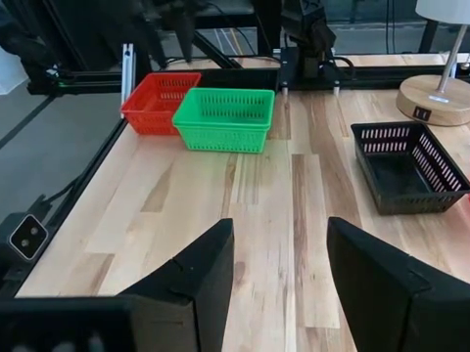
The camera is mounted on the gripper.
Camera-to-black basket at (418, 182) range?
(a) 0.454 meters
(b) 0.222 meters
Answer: a
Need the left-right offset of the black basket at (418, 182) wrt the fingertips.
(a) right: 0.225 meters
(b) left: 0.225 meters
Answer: a
